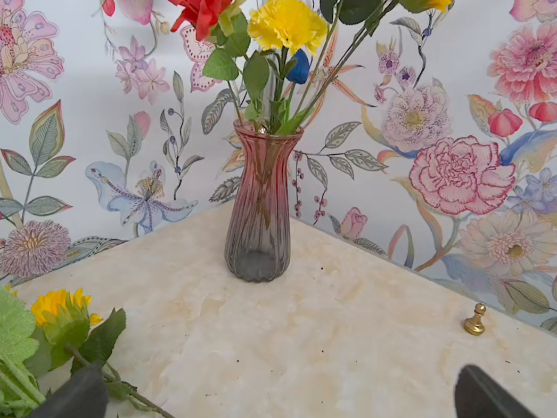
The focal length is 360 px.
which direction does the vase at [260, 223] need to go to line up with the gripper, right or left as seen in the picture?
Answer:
Right.
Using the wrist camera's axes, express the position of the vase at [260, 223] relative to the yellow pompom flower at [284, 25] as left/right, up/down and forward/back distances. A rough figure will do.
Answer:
3 cm left, 19 cm down, 17 cm forward.
